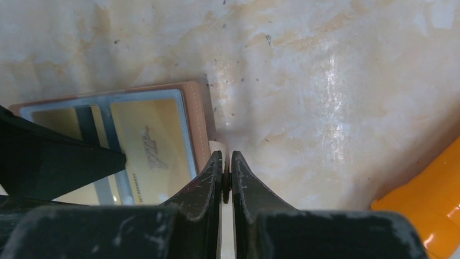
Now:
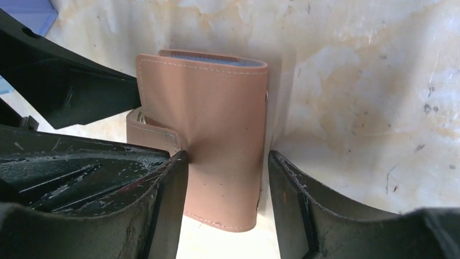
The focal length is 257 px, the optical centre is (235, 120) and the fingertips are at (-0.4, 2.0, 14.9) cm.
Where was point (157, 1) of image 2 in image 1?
[13, 63]
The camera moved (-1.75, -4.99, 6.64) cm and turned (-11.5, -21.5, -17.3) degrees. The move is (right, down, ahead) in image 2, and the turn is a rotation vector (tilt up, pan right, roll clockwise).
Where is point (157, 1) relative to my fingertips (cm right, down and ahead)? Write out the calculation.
Same point in image 1: (13, 63)
Lens distortion: small
With the camera's turn undone = (13, 63) rotated by (11.5, 21.5, 17.3) degrees = (162, -21)
Shift in y = -21 - 1 = -22 px
Pixels from centre = -21 - 120 = -141 px
Depth = (focal length · move down - pixels from centre · move ahead) / shift = (257 · (-4.99) - (-141) · 6.64) / (-22) = (-1282.43 - (-936.24)) / (-22) = -346.19 / (-22) = 15.7 cm
Right of the camera = (x - centre x) · depth / focal length = (157 - 235) · 15.7 / 257 = -4.8 cm
Down from the camera = (y - centre y) · depth / focal length = (1 - 120) · 15.7 / 257 = -7.3 cm
From the fingertips = (right, down, depth) - fingertips = (-4.8, -7.3, 15.7) - (-0.4, 2.0, 14.9) = (-4.4, -9.3, 0.8) cm
Would the fingertips close on that exact spot? no
